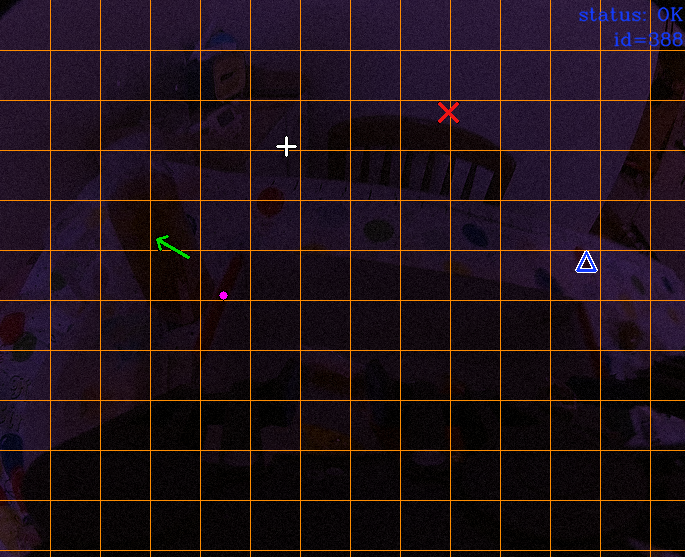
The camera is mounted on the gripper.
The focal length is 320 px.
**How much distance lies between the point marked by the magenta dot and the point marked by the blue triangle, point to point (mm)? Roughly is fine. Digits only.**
527

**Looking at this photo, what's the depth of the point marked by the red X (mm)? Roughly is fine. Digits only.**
890

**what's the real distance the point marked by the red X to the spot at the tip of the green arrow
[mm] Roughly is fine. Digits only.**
1004

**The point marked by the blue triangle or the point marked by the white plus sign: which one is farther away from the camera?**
point marked by the white plus sign

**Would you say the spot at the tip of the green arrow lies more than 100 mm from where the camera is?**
Yes

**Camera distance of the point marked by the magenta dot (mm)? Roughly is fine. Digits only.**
198

